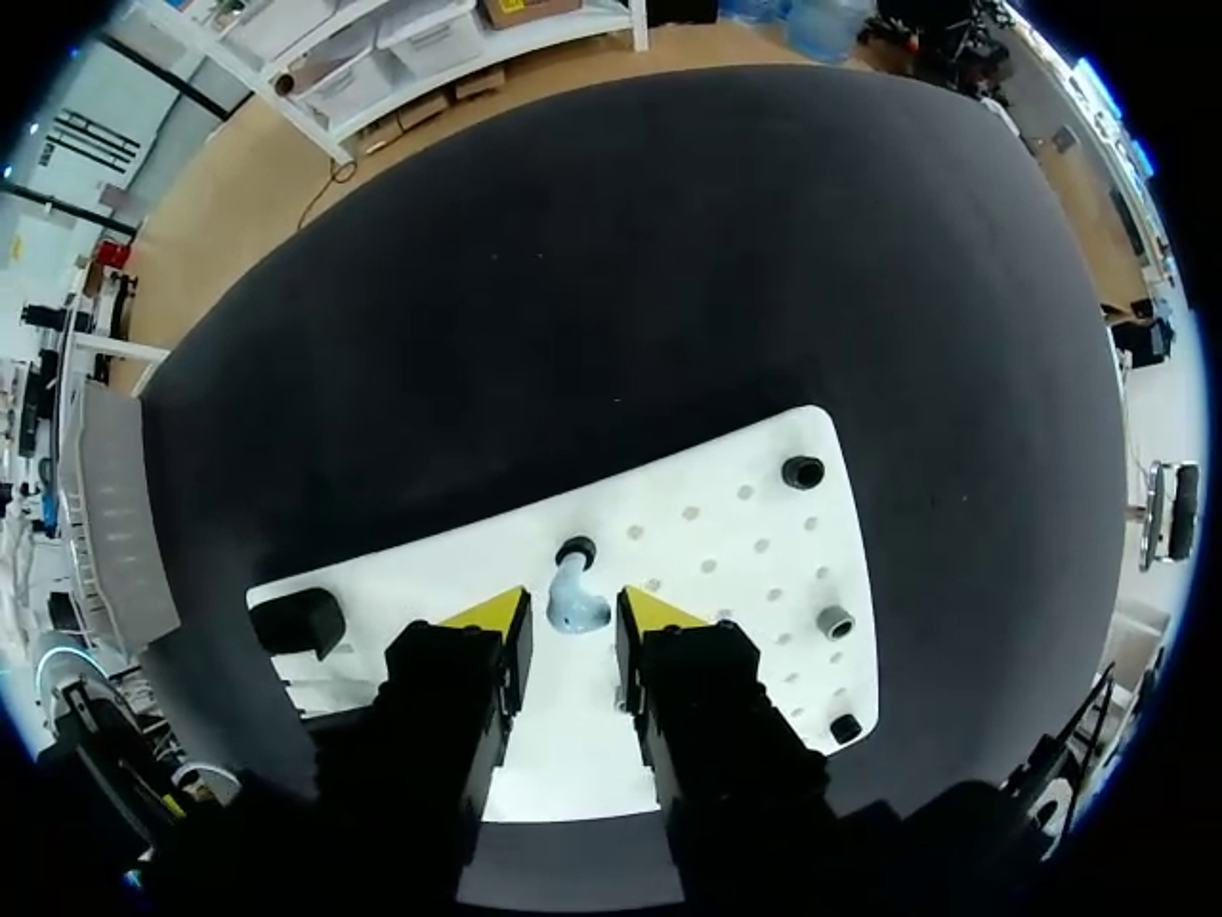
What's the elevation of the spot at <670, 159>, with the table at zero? 0.000 metres.
